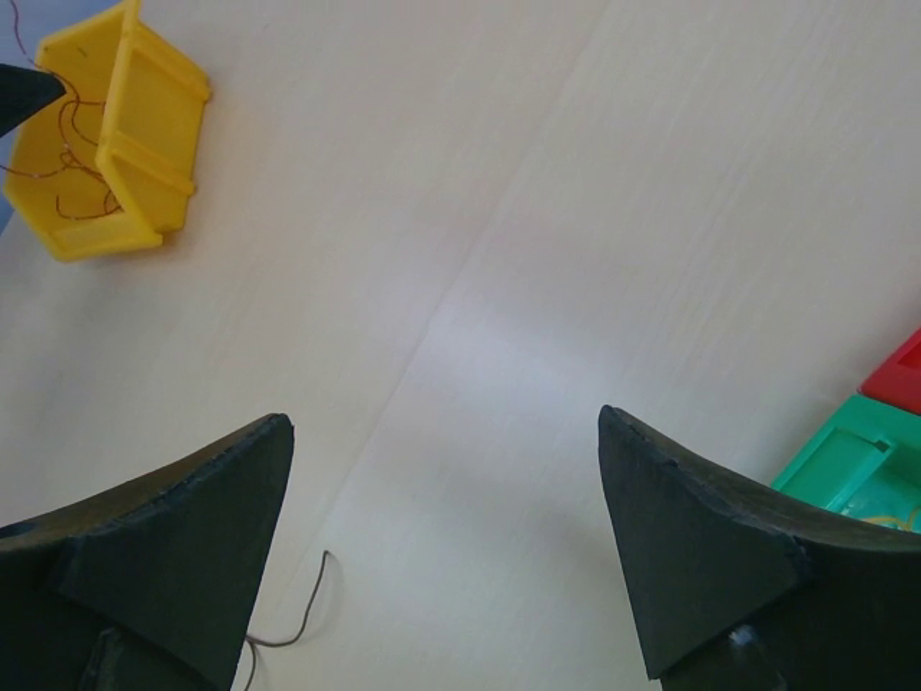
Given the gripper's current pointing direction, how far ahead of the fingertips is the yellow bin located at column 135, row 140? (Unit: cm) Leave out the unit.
29.6

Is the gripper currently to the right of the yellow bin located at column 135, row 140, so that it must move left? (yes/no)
Yes.

